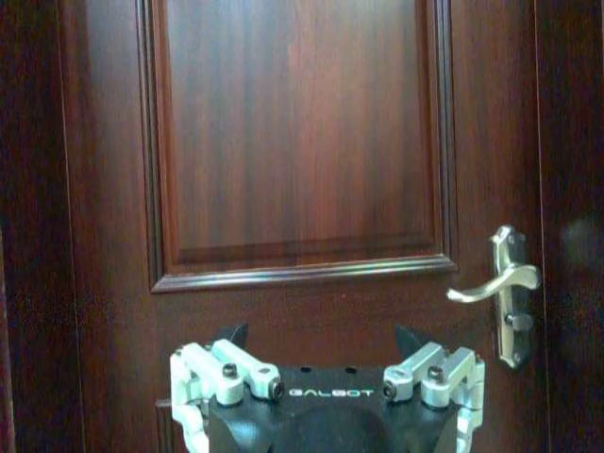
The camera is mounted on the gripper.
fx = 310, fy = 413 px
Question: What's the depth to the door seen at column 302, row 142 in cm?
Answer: Around 43.9 centimeters.

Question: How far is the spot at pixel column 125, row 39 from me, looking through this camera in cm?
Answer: Around 44.7 centimeters.

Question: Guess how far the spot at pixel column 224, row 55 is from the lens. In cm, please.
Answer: Around 44.4 centimeters.

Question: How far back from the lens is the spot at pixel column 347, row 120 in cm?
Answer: Around 43.6 centimeters.

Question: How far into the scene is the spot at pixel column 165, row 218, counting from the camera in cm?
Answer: Around 44.8 centimeters.

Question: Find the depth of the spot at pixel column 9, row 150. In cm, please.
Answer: Around 37.1 centimeters.

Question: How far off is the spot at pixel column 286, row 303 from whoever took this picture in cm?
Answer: Around 43.9 centimeters.

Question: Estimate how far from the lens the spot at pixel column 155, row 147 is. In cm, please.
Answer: Around 44.7 centimeters.

